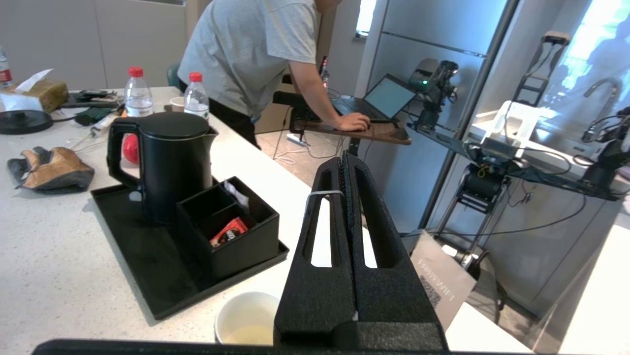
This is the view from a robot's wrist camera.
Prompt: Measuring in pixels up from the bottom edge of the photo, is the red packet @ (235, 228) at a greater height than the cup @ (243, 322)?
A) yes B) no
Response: A

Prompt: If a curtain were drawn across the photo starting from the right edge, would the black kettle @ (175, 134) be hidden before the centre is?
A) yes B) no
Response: B

